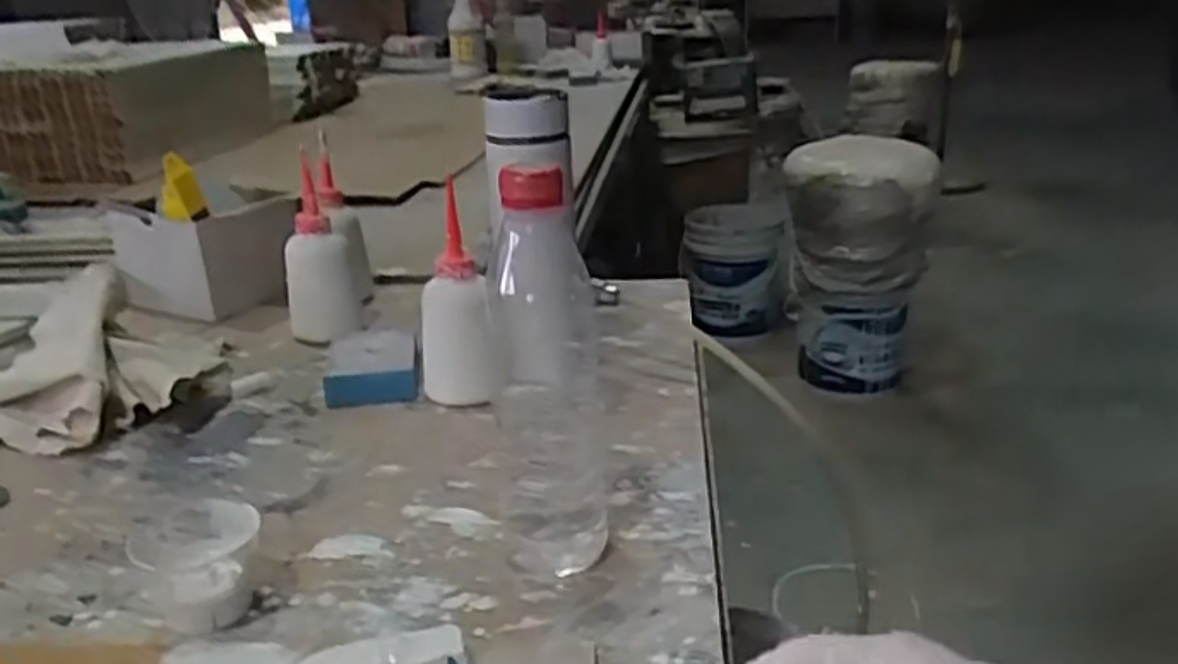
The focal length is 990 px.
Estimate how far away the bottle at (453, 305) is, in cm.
72.0
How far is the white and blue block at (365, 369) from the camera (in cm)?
78.4
